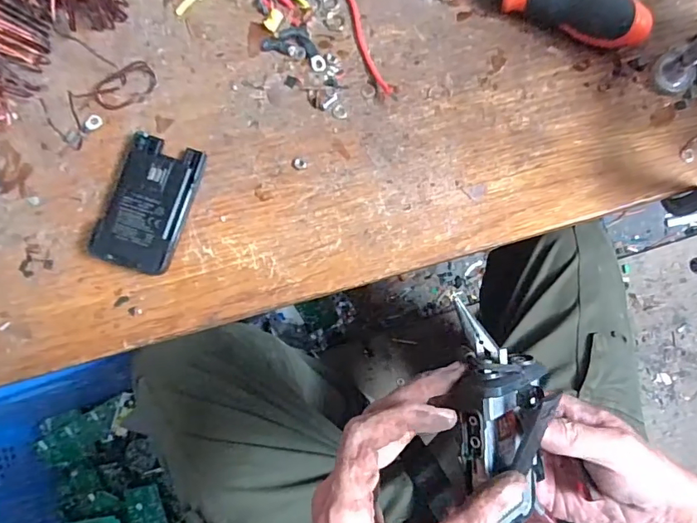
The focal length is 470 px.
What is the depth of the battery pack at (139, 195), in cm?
32.2
